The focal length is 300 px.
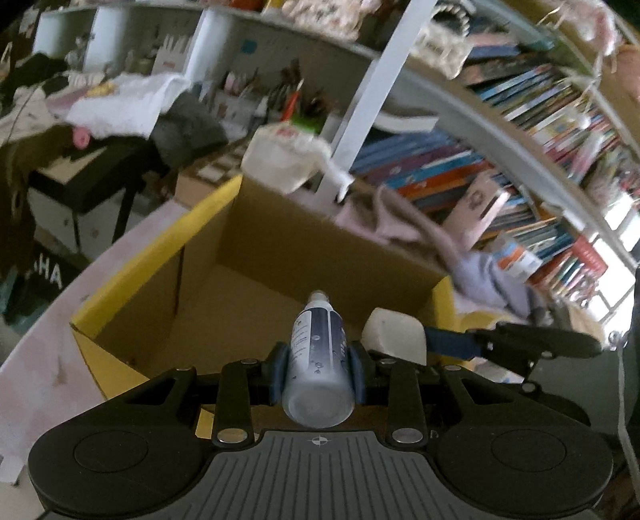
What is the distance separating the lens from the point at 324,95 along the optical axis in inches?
25.46

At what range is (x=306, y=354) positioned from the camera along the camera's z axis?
124 millimetres

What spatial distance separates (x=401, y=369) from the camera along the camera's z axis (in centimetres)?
9.4

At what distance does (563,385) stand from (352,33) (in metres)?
0.57

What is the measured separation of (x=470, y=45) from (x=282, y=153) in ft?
1.46

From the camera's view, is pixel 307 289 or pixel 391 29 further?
pixel 391 29

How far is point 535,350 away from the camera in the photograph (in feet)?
0.46

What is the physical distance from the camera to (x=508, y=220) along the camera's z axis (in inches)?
24.32

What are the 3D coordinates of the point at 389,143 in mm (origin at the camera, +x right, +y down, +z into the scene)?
(146, -283, 581)

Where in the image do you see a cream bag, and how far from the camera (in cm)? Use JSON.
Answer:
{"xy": [280, 160], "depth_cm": 38.3}

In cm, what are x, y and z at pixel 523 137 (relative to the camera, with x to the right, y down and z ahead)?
(40.9, -28.3, 45.3)

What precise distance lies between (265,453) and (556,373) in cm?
15.1

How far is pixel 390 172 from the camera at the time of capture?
2.010 feet

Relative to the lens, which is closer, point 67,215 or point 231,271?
point 231,271

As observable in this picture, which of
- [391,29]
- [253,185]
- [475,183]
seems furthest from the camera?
[475,183]

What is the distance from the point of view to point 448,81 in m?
0.42

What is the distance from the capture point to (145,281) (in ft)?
0.55

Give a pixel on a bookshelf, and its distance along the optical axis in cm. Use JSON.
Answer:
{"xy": [500, 168], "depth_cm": 56.0}

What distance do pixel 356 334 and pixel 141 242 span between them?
279 millimetres

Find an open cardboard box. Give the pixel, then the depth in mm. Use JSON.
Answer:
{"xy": [160, 256], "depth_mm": 178}
